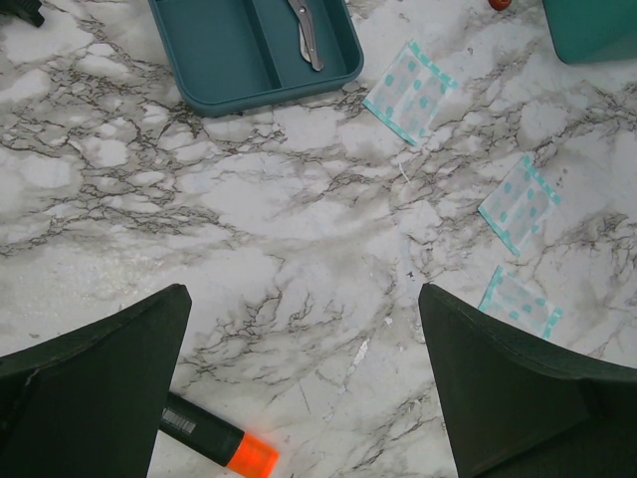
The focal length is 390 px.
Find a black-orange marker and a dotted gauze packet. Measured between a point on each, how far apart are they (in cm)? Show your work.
Black-orange marker: pixel (186, 422), depth ≈ 27.7 cm
Dotted gauze packet: pixel (405, 100), depth ≈ 37.3 cm
Offset across the image ≈ 31.9 cm
Depth offset = 37.3 - 27.7 = 9.6 cm
Straight-line distance = √(offset across the image² + depth offset²) = √(31.9² + 9.6²) = 33.3 cm
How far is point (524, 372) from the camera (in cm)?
7.4
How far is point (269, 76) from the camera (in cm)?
33.2
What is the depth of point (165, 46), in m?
0.29
